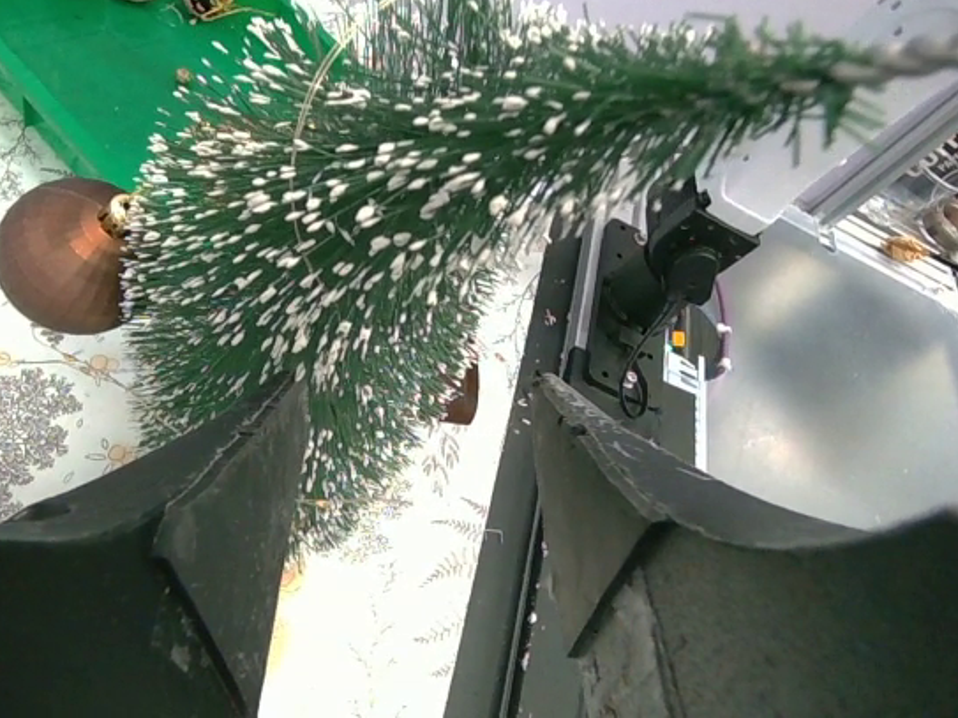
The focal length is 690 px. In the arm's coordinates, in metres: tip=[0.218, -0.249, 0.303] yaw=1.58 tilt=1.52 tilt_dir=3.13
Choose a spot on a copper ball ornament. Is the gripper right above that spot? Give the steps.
Copper ball ornament: at (59, 240)
Where the gripper would land: (236, 646)
Offset right in the picture ≈ -0.093 m
Offset up in the picture ≈ 0.061 m
Picture right, in the arm's axes = (cos(yaw), sin(yaw)) = (cos(1.58), sin(1.58)) = (-0.009, 1.000)
Picture up, in the arm's axes = (-sin(yaw), cos(yaw)) = (-1.000, -0.009)
Move = offset right × picture right + offset up × picture up = -0.093 × (-0.009, 1.000) + 0.061 × (-1.000, -0.009) = (-0.060, -0.094) m
New position = tip + move = (0.218, -0.249) + (-0.060, -0.094) = (0.158, -0.343) m
Length of the move = √((-0.060)² + (-0.094)²) = 0.112 m
Lined up (within 0.02 m)? 0.112 ≥ 0.02, so no
